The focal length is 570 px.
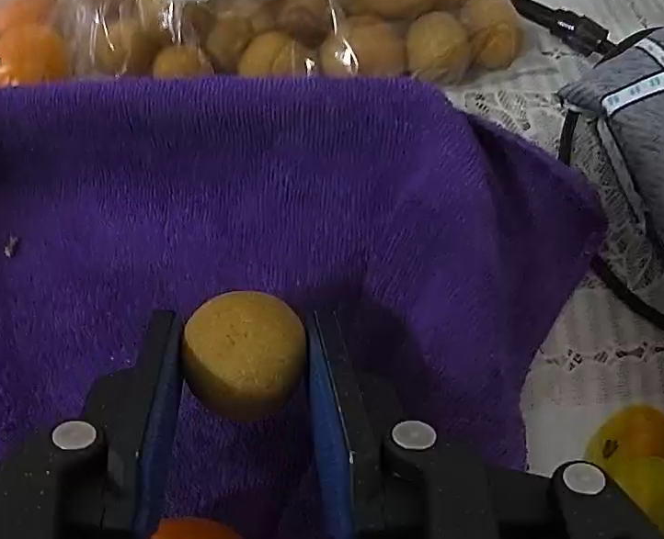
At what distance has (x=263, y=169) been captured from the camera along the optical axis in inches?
5.91

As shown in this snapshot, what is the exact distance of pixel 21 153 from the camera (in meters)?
0.150

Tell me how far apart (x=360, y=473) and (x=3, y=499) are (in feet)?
0.158

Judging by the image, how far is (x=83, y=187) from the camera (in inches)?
6.14

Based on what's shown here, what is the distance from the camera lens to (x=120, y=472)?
0.236 ft

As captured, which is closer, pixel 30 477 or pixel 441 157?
pixel 30 477

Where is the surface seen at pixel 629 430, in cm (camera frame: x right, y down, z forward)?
(8.4, 4.7, 14.0)

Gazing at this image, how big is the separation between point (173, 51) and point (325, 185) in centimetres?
7.6

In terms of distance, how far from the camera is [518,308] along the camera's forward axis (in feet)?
0.475

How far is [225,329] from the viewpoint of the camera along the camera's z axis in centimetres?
10.9

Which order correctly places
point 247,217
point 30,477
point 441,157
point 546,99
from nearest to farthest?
point 30,477 < point 441,157 < point 247,217 < point 546,99

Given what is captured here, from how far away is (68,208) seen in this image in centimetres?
15.7

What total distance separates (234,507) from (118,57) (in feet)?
0.488

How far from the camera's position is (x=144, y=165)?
0.497 ft

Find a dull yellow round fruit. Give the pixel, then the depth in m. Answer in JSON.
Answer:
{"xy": [242, 366], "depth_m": 0.107}

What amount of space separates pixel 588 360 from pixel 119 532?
0.130m

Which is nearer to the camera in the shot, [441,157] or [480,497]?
[480,497]

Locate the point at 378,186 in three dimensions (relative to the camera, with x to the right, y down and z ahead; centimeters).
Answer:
(1.2, -2.1, 14.4)
